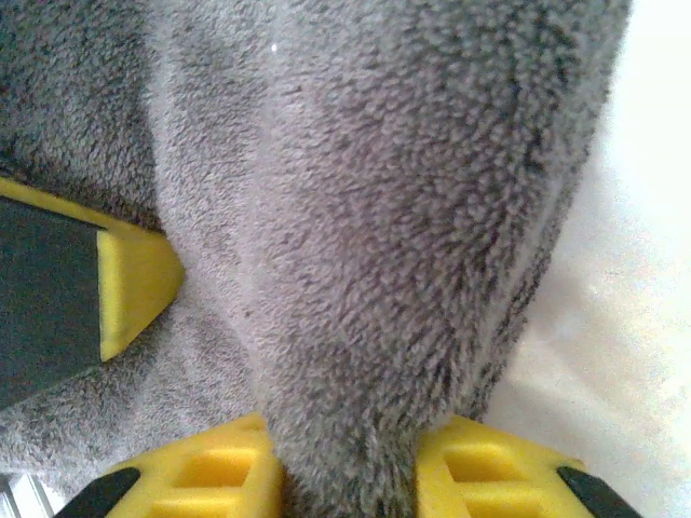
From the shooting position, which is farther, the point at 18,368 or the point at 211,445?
the point at 18,368

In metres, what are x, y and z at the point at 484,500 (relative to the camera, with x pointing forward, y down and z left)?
(0.058, 0.033, -0.019)

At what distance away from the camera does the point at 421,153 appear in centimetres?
6.4

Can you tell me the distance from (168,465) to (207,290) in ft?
0.223

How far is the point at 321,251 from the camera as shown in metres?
0.068

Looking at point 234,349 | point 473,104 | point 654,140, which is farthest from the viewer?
point 234,349

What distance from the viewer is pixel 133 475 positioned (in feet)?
0.205

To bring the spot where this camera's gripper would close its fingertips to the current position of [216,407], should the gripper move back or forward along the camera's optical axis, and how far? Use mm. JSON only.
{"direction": "forward", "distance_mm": 33}

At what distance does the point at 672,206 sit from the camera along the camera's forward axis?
0.297 ft

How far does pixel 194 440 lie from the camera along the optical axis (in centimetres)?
7.3

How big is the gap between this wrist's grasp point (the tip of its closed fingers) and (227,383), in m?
0.047

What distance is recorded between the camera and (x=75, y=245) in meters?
0.095

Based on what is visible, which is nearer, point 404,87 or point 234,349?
point 404,87

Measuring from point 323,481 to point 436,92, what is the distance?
0.194 feet

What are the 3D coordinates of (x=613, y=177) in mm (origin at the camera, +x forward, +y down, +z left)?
(95, -20, -61)

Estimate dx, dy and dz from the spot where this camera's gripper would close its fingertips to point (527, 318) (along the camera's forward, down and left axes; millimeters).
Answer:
(11, -22, -44)

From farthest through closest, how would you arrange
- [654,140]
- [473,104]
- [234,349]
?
[234,349] > [654,140] > [473,104]

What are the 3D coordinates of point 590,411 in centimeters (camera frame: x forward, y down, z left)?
(9.8, 3.5, -5.7)

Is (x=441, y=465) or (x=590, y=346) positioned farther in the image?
(x=590, y=346)

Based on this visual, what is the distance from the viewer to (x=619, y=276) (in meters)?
0.095

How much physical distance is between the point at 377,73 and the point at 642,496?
0.105m

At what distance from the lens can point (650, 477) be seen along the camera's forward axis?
9.3 centimetres

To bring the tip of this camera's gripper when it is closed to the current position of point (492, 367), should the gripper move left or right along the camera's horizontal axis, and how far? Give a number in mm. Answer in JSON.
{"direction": "right", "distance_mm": 36}

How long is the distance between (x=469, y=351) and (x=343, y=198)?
0.031 meters

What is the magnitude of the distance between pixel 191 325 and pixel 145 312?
1.5 cm

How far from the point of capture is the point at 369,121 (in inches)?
2.56

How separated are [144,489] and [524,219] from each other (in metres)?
0.068
